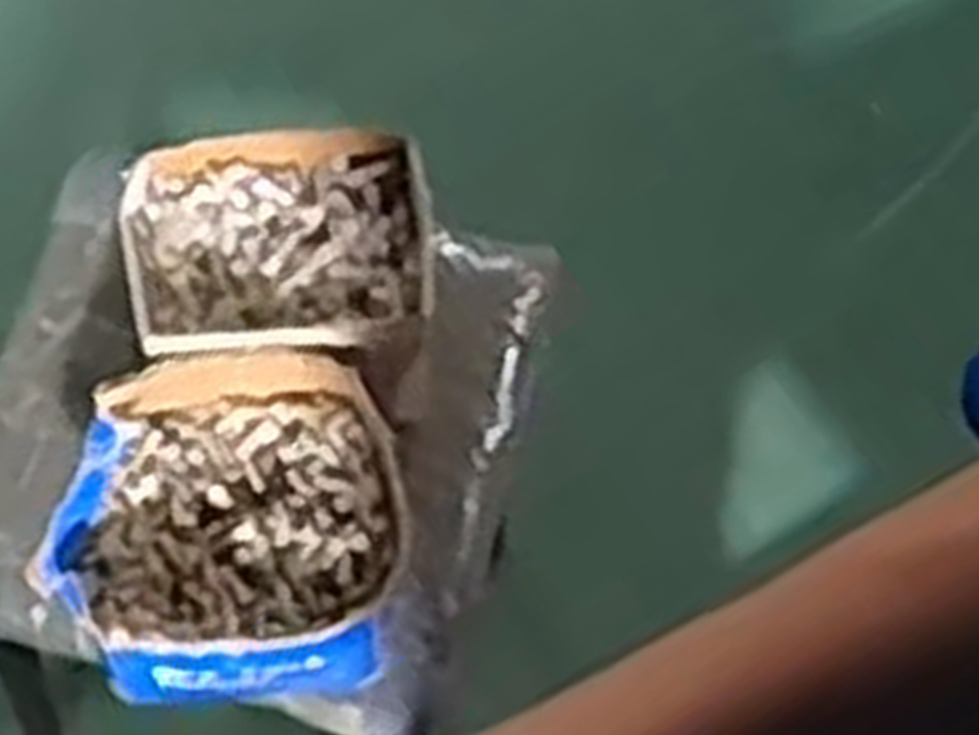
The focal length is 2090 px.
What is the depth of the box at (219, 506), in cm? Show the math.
Endpoints: (37, 549), (408, 549)
True span: about 17.5 cm
Span in the image = 408 - 37 = 371 px
Distance = focal length * true span / span in the image = 2090 * 17.5 / 371 = 98.6 cm
